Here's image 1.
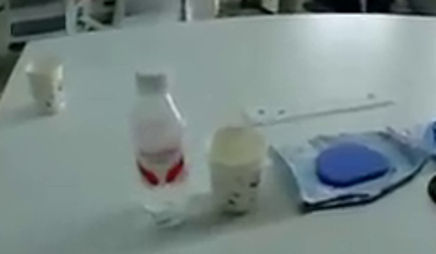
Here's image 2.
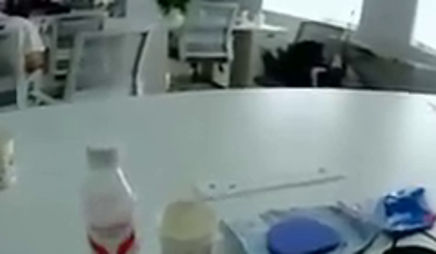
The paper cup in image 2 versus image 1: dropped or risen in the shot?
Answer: dropped
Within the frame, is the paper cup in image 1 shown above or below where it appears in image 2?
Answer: above
